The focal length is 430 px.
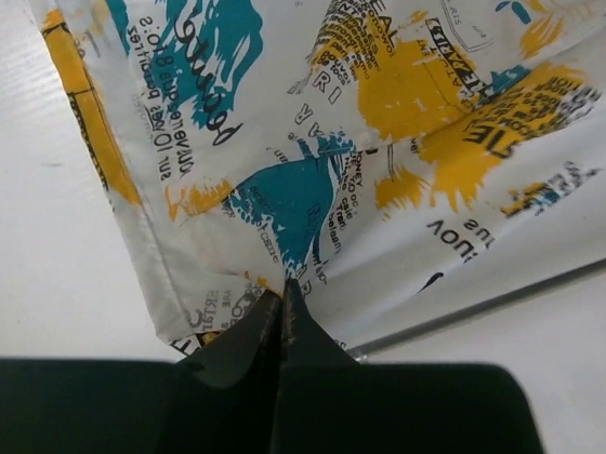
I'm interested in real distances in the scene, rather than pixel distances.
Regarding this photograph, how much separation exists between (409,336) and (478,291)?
0.245 ft

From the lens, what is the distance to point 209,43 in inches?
9.90

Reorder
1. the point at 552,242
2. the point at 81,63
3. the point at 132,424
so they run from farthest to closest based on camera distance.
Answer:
1. the point at 552,242
2. the point at 81,63
3. the point at 132,424

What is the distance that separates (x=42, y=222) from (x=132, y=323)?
0.105m

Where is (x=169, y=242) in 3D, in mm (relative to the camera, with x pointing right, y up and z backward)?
(-79, -9, -252)

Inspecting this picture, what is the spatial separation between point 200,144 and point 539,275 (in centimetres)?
31.8

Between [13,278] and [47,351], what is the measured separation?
7.3 centimetres

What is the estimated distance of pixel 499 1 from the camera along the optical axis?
252 mm

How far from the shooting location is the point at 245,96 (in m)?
0.259

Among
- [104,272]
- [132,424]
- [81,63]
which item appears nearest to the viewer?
[132,424]

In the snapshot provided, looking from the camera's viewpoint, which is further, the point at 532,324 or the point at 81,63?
the point at 532,324

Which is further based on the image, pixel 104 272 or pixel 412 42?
pixel 104 272

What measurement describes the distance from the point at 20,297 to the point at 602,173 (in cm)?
47.1

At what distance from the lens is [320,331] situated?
9.5 cm

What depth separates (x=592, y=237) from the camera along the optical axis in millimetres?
373

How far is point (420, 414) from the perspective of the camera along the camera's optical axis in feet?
0.102

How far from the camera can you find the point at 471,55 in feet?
0.827

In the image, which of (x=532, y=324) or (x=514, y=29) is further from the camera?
(x=532, y=324)

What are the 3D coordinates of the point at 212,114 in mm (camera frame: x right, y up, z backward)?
(-55, 68, -258)

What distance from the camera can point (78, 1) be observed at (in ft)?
0.790

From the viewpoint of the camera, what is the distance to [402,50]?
0.841 ft

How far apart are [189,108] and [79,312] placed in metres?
0.193

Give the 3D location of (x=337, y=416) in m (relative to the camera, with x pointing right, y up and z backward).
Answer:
(0.003, -0.014, -0.031)
